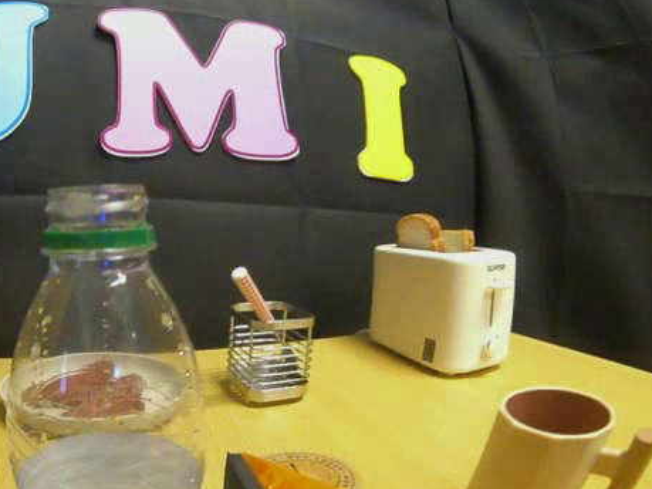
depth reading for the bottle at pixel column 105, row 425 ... 4 inches.
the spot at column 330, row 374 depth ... 21 inches.
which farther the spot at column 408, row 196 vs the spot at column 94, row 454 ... The spot at column 408, row 196.
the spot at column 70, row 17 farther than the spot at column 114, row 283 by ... 18 inches.
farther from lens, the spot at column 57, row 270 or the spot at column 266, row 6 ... The spot at column 266, row 6.
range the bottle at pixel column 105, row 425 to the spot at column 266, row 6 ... 35 inches.
